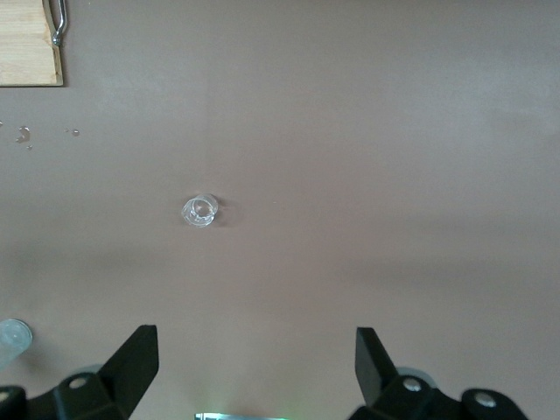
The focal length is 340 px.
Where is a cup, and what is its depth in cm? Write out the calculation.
Location: (199, 211)
Opposite edges: (188, 222), (214, 197)
Apparent size = √((214 - 188)² + (222 - 197)²) = 36 px
Real size ≈ 6.6 cm
Depth = focal length × real size / apparent size = 340 × 6.6 / 36 = 62.3 cm
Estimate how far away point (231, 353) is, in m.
0.662
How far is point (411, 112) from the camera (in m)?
0.553
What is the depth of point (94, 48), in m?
0.542
